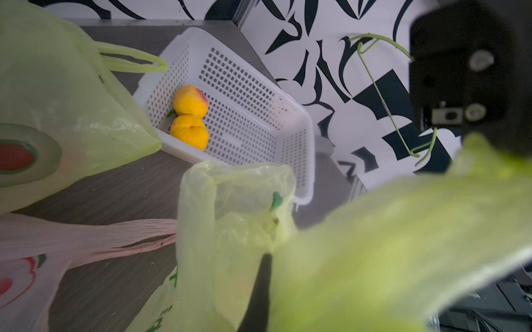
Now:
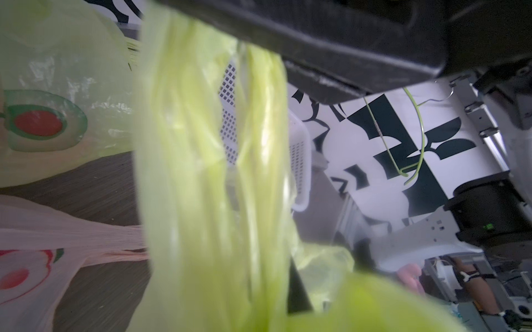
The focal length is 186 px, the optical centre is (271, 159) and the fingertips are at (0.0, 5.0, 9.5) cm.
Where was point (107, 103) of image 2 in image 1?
[79, 126]
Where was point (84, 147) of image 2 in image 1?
[64, 173]
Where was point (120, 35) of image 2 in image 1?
[88, 41]
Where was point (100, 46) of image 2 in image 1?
[63, 61]
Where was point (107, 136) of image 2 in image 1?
[86, 158]
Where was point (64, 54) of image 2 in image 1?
[20, 79]
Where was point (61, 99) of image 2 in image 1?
[26, 128]
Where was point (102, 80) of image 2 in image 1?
[70, 101]
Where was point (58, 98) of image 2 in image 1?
[21, 128]
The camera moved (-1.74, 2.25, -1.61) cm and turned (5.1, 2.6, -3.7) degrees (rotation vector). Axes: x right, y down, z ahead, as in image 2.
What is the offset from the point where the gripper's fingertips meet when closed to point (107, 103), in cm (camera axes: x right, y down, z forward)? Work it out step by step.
In image 1: (79, 126)
Lens distortion: small
With the camera's turn undone = (79, 126) rotated by (-5.1, -2.6, 3.7) degrees = (66, 129)
Disparity in x = 66 - 107 = -41 px
Pixels from centre = 66 - 271 = -205 px
Depth = (focal length * move right - pixels from centre * move ahead) / disparity = (186 * (-1.74) - (-205) * (-1.61)) / (-41) = (-323.64 - 330.05) / (-41) = -653.69 / (-41) = 15.9 cm
Right of the camera: about -14.0 cm
Down from the camera: about -4.5 cm
From the fingertips = (right, down, depth) - fingertips = (-14.0, -4.5, 15.9) - (0.0, 5.0, 9.5) = (-14.0, -9.5, 6.4) cm
Is that point where the fingertips would close? no
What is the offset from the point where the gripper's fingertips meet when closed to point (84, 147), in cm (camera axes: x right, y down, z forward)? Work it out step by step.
In image 1: (64, 173)
Lens distortion: small
With the camera's turn undone = (64, 173) rotated by (-5.1, -2.6, 3.7) degrees = (41, 176)
Disparity in x = 41 - 84 = -43 px
Pixels from centre = 41 - 271 = -230 px
Depth = (focal length * move right - pixels from centre * move ahead) / disparity = (186 * (-1.74) - (-230) * (-1.61)) / (-43) = (-323.64 - 370.3) / (-43) = -693.94 / (-43) = 16.1 cm
Right of the camera = (x - centre x) * depth / focal length = (84 - 271) * 16.1 / 186 = -16.2 cm
Down from the camera = (y - centre y) * depth / focal length = (147 - 159) * 16.1 / 186 = -1.0 cm
From the fingertips = (right, down, depth) - fingertips = (-16.2, -1.0, 16.1) - (0.0, 5.0, 9.5) = (-16.2, -6.0, 6.6) cm
Is that point where the fingertips would close? no
